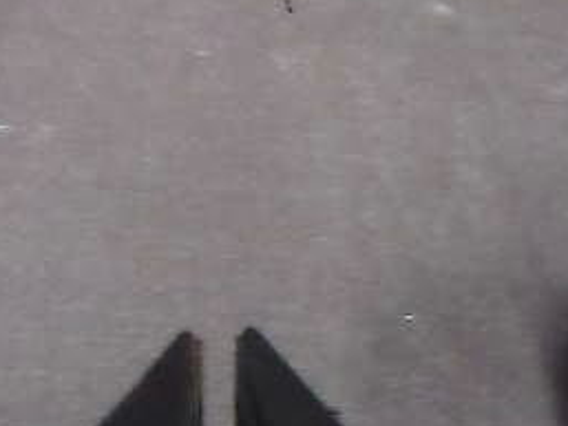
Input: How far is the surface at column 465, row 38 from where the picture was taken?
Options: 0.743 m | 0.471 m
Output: 0.471 m
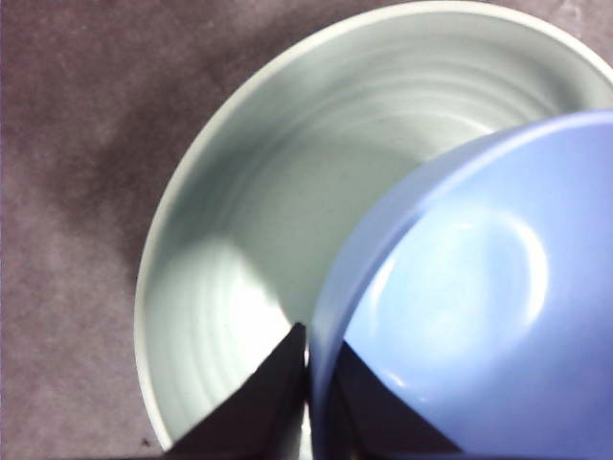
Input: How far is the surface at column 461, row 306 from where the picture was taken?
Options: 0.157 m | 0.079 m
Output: 0.157 m
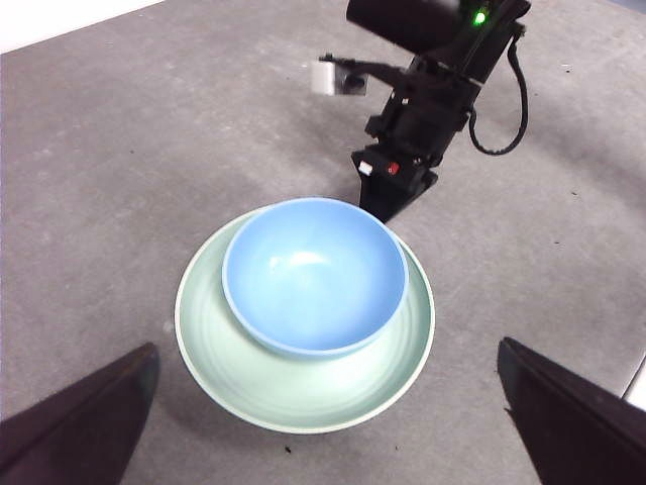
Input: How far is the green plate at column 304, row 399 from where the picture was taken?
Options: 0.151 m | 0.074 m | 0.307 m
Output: 0.307 m
